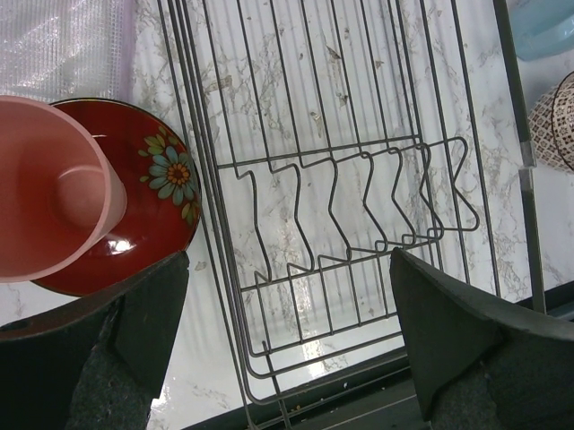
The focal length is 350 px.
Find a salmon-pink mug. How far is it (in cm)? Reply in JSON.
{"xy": [63, 193], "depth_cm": 27.8}
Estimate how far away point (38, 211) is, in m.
0.253
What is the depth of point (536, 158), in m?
0.422
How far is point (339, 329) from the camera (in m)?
0.356
